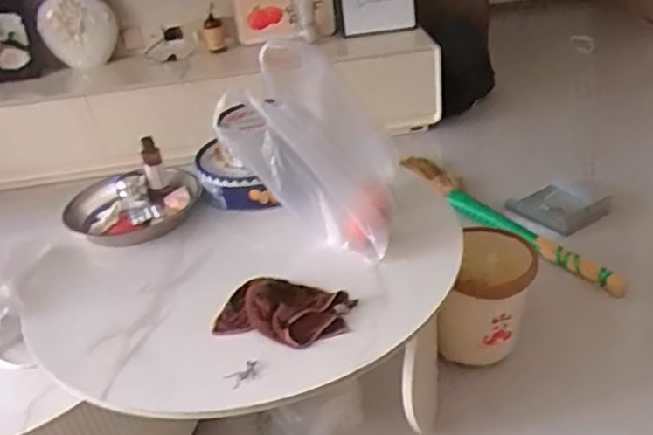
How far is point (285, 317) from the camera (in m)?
0.928
